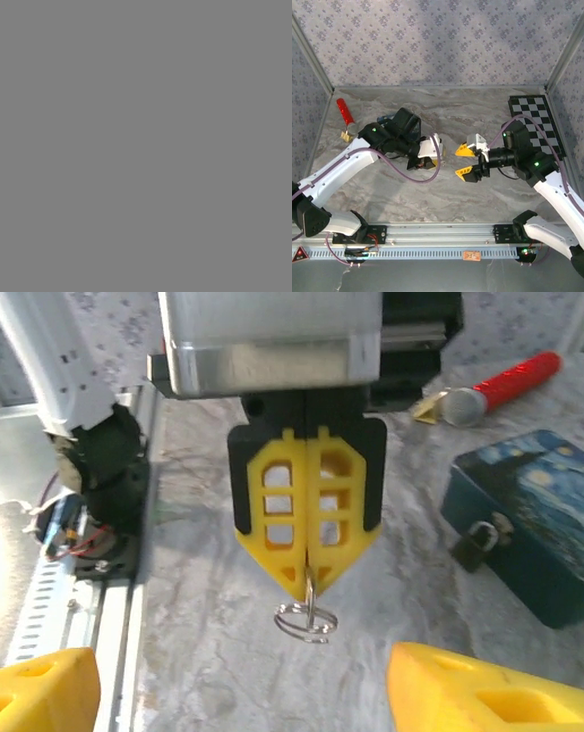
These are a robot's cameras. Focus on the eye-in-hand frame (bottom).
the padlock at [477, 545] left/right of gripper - right
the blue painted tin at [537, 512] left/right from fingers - 267 mm right
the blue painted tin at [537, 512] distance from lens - 395 mm
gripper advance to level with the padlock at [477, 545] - 299 mm
